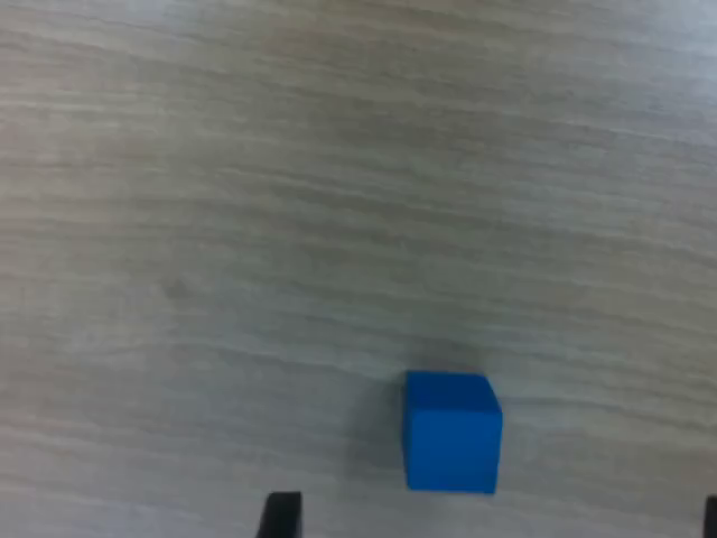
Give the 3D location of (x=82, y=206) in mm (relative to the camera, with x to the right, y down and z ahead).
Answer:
(-80, -19, 202)

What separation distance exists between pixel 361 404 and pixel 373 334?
0.078 ft

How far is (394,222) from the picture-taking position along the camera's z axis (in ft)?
0.665

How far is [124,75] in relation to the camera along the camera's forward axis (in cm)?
19.2

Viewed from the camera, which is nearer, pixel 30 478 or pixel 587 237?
pixel 587 237

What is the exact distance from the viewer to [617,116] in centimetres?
19.5

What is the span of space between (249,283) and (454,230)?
2.51 inches

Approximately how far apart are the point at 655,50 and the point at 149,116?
0.465 ft

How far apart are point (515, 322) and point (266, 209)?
8.3 cm

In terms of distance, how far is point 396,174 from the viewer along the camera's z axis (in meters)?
0.199

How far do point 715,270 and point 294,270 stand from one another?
0.412 ft

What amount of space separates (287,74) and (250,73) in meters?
0.010

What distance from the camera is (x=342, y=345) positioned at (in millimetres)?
213

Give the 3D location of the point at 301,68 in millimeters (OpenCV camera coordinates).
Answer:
(-15, -56, 192)

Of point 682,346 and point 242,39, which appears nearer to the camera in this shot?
point 242,39

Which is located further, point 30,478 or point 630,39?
point 30,478

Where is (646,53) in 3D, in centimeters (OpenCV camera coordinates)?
(8.0, -6.0, 19.0)

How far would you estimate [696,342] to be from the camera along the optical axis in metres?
0.212

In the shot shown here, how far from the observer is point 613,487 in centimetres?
22.5

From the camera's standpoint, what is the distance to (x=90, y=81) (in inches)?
7.59

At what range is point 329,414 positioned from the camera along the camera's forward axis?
0.717 ft
